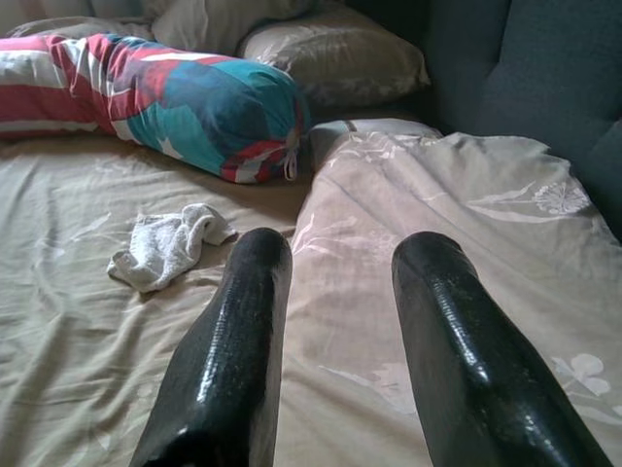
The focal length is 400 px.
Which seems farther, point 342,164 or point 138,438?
point 342,164

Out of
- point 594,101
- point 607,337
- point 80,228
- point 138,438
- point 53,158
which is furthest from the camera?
point 53,158

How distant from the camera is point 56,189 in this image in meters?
0.702

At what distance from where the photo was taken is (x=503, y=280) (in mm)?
349

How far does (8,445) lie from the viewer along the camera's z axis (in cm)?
36.6

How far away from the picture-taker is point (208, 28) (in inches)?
34.88

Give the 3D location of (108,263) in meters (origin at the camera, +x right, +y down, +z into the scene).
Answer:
(-0.297, 0.044, 0.559)

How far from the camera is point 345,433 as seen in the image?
0.262 meters

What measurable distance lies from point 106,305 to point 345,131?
1.600ft

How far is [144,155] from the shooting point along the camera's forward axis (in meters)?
0.776

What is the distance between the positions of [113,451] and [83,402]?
7.0cm

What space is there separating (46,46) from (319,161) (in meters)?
0.623

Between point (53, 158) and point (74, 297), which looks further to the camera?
point (53, 158)

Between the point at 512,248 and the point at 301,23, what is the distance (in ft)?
2.298

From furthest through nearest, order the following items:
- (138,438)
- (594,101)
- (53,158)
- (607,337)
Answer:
1. (53,158)
2. (594,101)
3. (138,438)
4. (607,337)

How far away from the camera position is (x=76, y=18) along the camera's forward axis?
1.025m

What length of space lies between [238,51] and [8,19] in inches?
27.87

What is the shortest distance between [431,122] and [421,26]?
0.202m

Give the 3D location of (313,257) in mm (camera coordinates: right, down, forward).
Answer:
(0, 26, 419)

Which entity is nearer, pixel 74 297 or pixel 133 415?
pixel 133 415

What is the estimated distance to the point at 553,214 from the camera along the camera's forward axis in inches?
16.35

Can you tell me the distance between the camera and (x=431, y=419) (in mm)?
78

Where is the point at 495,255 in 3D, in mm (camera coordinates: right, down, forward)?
(176, 22, 375)
